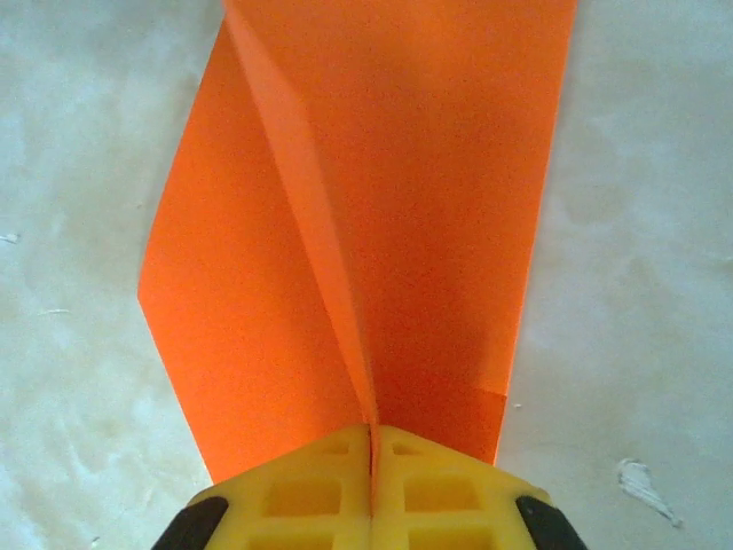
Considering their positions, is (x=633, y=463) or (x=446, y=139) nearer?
(x=633, y=463)

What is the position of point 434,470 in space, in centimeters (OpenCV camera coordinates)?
(1.1, 3.0, 7.1)

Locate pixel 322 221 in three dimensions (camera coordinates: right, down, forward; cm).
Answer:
(-1.1, -1.4, 10.9)

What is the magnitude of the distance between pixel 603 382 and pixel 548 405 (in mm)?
11

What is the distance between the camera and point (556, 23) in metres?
0.103

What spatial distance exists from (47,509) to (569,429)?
0.427 ft

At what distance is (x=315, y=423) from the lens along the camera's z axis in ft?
0.332

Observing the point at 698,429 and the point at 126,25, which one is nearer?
the point at 698,429

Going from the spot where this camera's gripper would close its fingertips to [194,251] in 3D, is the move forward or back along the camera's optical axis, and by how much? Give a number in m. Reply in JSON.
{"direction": "forward", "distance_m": 0.025}

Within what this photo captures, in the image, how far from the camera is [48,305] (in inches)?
5.15

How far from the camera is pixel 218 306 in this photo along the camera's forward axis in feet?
0.370

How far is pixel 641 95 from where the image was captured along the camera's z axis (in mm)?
96

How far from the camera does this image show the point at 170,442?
0.111m

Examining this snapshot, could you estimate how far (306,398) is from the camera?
0.336 ft

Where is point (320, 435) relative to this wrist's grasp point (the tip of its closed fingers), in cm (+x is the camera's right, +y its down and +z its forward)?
(-1.1, 0.0, 0.7)

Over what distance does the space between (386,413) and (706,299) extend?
0.217 feet

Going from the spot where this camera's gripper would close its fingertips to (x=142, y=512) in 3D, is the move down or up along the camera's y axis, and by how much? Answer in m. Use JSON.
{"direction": "down", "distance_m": 0.022}

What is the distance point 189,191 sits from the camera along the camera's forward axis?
0.402ft

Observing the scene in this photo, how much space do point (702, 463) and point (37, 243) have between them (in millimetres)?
177

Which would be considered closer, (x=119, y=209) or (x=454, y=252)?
(x=454, y=252)

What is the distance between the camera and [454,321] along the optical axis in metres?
0.095

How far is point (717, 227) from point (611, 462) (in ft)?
0.164

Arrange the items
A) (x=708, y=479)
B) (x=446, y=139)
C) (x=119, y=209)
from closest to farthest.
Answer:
1. (x=708, y=479)
2. (x=446, y=139)
3. (x=119, y=209)

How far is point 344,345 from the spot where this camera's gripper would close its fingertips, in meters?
0.023

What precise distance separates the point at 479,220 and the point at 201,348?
0.242ft

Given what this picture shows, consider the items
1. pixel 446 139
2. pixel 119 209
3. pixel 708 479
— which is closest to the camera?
pixel 708 479

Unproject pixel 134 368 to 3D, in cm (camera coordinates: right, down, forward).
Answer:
(-6.1, 2.3, 11.8)
